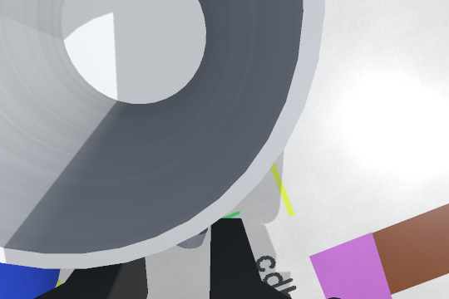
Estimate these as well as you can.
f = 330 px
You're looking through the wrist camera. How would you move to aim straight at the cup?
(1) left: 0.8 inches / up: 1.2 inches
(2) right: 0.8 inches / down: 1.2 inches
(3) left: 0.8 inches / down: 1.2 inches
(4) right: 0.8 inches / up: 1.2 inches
1
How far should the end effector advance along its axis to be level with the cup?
1.1 inches
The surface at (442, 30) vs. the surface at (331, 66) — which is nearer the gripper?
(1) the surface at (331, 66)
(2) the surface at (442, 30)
1
